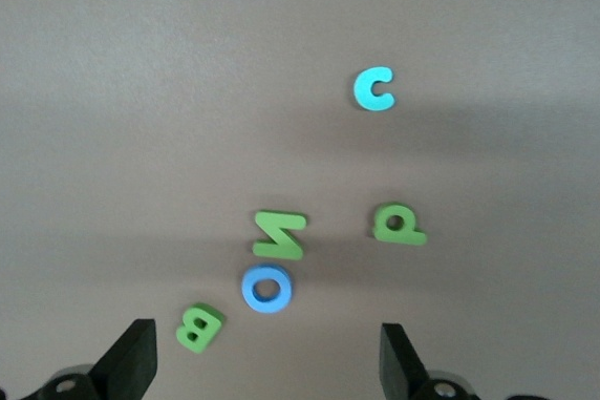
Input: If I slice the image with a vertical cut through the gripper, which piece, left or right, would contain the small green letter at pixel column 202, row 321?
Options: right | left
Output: left
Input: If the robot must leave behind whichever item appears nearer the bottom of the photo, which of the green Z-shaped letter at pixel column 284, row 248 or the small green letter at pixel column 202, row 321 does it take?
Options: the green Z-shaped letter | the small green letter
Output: the green Z-shaped letter
